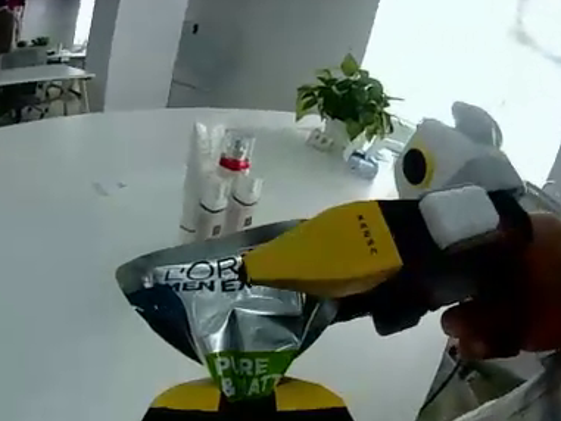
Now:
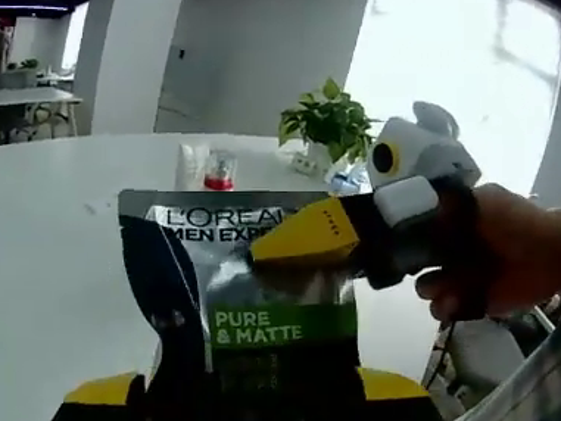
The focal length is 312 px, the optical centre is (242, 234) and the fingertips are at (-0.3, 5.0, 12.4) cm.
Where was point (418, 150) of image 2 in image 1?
[459, 162]
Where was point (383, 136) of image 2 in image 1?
[416, 139]
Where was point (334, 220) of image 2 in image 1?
[371, 232]
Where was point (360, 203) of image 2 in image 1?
[403, 214]
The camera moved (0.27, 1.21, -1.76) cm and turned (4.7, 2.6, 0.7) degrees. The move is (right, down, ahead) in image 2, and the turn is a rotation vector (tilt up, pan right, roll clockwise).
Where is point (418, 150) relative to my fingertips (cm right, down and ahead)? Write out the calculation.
In image 1: (459, 162)
Lens distortion: too large to triangulate
Estimated depth ~ 16.9 cm
Right of the camera ~ 11.2 cm
Down from the camera ~ -5.3 cm
Offset = (right, down, depth) - fingertips = (11.2, -5.3, 16.9) - (-0.3, 5.0, 12.4) = (11.5, -10.3, 4.5) cm
Would closing now pinch that exact spot? no
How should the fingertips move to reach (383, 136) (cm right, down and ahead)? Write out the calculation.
In image 1: (416, 139)
Lens distortion: too large to triangulate
Estimated depth ~ 20.0 cm
Right of the camera ~ 10.2 cm
Down from the camera ~ -7.1 cm
Offset = (right, down, depth) - fingertips = (10.2, -7.1, 20.0) - (-0.3, 5.0, 12.4) = (10.5, -12.1, 7.6) cm
Would closing now pinch that exact spot? no
